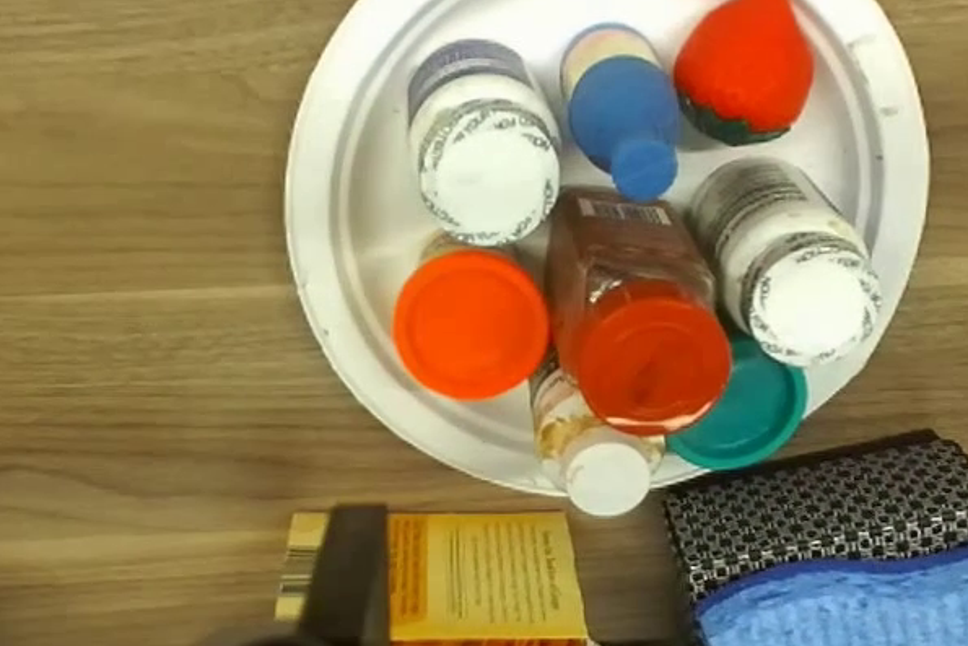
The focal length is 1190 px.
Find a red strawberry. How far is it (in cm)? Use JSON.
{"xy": [747, 65], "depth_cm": 35.1}
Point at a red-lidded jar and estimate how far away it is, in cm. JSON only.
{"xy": [645, 350], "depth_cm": 34.3}
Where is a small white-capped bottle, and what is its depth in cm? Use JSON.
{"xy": [601, 458], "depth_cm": 37.1}
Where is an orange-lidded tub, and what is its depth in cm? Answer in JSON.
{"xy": [469, 324], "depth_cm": 38.8}
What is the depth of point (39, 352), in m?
0.445
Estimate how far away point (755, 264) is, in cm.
36.0
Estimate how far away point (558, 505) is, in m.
0.484
